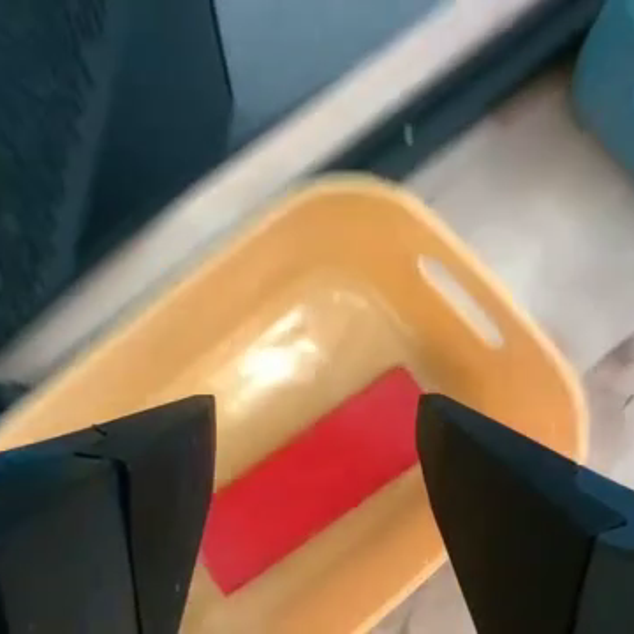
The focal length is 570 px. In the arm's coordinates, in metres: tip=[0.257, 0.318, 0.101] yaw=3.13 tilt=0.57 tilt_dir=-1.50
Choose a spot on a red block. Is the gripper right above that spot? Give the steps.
Red block: at (351, 455)
Spot straight below the gripper: (310, 435)
Gap right in the image ~ 0.013 m
Gap up in the image ~ -0.007 m
Image right, in the arm's axes = (cos(yaw), sin(yaw)) = (cos(3.13), sin(3.13)) = (-1.000, 0.012)
Image up, in the arm's axes = (-sin(yaw), cos(yaw)) = (-0.012, -1.000)
Move = gap right * image right + gap up * image up = 0.013 * (-1.000, 0.012) + (-0.007) * (-0.012, -1.000) = (-0.013, 0.007) m
Target = tip + move = (0.257, 0.318) + (-0.013, 0.007) = (0.244, 0.325) m
Distance to move = sqrt((-0.013)**2 + 0.007**2) = 0.015 m
Lined up (within 0.02 m)? 0.015 < 0.02, so yes
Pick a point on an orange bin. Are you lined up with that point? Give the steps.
Orange bin: at (347, 291)
Spot straight below the gripper: (310, 435)
Gap right in the image ~ 0.014 m
Gap up in the image ~ 0.051 m
Image right, in the arm's axes = (cos(yaw), sin(yaw)) = (cos(3.13), sin(3.13)) = (-1.000, 0.012)
Image up, in the arm's axes = (-sin(yaw), cos(yaw)) = (-0.012, -1.000)
Move = gap right * image right + gap up * image up = 0.014 * (-1.000, 0.012) + 0.051 * (-0.012, -1.000) = (-0.015, -0.051) m
Target = tip + move = (0.257, 0.318) + (-0.015, -0.051) = (0.242, 0.267) m
Distance to move = sqrt((-0.015)**2 + (-0.051)**2) = 0.053 m
Lined up (within 0.02 m)? 0.053 >= 0.02, so no
